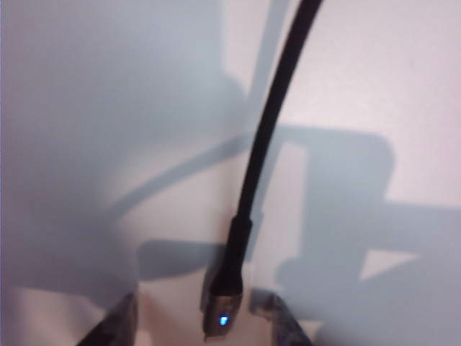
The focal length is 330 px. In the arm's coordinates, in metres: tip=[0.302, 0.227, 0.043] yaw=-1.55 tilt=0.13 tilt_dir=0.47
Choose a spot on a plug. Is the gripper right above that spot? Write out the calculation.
Plug: pixel (225, 303)
Spot straight below the gripper: (205, 292)
Error right in the picture ~ 0.006 m
Error up in the picture ~ -0.002 m
Picture right, in the arm's axes = (cos(yaw), sin(yaw)) = (cos(-1.55), sin(-1.55)) = (0.021, -1.000)
Picture up, in the arm's axes = (-sin(yaw), cos(yaw)) = (1.000, 0.021)
Move = error right * picture right + error up * picture up = 0.006 * (0.021, -1.000) + (-0.002) * (1.000, 0.021) = (-0.002, -0.006) m
New position = tip + move = (0.302, 0.227) + (-0.002, -0.006) = (0.300, 0.221) m
Length of the move = sqrt((-0.002)**2 + (-0.006)**2) = 0.006 m
Lined up (within 0.02 m)? 0.006 < 0.02, so yes
